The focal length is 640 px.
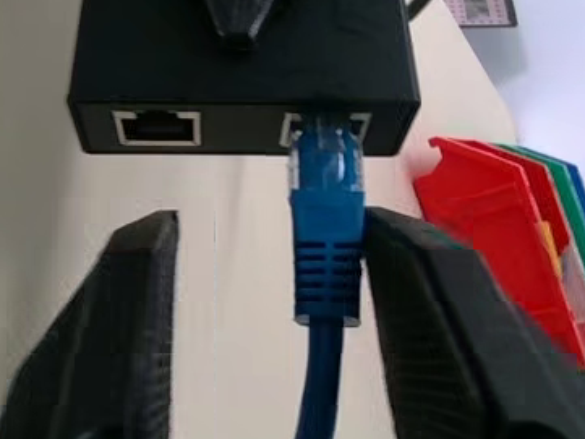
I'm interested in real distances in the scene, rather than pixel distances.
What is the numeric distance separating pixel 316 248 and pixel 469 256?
0.024m

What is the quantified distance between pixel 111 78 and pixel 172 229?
0.086 ft

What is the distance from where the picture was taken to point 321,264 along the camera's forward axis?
0.320 ft

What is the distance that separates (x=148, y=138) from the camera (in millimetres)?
106

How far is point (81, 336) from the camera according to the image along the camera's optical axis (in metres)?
0.068

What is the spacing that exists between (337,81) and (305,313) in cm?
3.6

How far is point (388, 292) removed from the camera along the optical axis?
0.287 ft

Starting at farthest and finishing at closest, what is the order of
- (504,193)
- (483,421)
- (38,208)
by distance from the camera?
(504,193) > (38,208) > (483,421)

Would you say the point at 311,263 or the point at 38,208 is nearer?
the point at 311,263

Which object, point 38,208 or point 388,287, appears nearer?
point 388,287

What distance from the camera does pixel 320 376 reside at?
9.8 cm

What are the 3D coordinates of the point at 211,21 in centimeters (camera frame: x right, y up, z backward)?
(-1.3, 3.2, -10.0)

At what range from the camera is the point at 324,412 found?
0.097 metres

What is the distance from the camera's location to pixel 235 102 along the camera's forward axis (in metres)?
0.099

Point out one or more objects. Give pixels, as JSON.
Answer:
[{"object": "blue Ethernet cable", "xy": [326, 221]}]

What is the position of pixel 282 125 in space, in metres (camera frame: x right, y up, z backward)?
(-0.002, 0.015, -0.104)

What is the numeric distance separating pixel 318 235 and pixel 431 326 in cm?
2.9

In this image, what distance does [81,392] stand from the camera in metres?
0.062
